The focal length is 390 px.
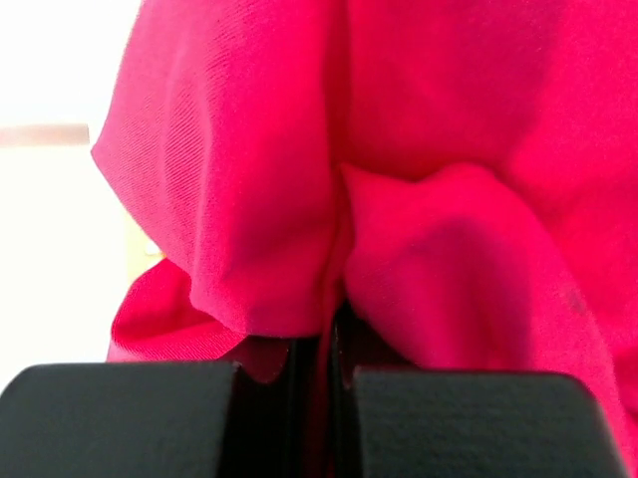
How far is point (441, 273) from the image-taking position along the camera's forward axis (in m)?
0.096

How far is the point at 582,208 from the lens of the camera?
12.0 cm

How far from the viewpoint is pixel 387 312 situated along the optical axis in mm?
94

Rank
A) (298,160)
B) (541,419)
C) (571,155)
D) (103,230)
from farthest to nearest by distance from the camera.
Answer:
1. (103,230)
2. (571,155)
3. (298,160)
4. (541,419)

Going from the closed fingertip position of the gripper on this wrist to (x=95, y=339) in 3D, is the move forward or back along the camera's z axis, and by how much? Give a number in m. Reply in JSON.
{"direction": "forward", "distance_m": 0.168}

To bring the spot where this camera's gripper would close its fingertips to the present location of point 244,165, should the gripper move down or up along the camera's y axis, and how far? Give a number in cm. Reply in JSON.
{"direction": "up", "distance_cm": 3.3}

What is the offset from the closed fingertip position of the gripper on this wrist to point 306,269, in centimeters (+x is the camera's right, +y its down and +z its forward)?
(-0.3, -1.0, -5.3)

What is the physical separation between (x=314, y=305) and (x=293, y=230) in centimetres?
1.9

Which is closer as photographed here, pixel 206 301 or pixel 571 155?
pixel 206 301

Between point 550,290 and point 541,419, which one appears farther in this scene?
point 550,290

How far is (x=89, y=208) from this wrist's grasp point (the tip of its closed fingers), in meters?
0.223

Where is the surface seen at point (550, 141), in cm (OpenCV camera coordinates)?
(6.7, -3.0, 11.5)

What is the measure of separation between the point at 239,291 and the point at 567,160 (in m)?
0.102

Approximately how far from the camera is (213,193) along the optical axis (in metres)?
0.085

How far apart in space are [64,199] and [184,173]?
259 millimetres

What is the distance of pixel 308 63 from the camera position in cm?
8.6

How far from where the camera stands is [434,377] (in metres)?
0.034

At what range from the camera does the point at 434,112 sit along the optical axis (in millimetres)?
112

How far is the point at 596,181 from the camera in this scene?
0.384ft

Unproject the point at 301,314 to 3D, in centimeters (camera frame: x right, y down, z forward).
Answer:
(-0.5, 1.8, 9.5)

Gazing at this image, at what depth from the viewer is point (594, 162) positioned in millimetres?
115

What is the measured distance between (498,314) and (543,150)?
0.053 meters

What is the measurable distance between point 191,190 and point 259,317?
34 mm

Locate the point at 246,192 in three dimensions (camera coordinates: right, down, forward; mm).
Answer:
(-17, -11, 86)

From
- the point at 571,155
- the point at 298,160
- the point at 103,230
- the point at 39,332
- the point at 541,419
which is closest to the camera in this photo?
the point at 541,419

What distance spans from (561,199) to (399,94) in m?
0.060

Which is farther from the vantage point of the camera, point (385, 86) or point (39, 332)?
point (39, 332)
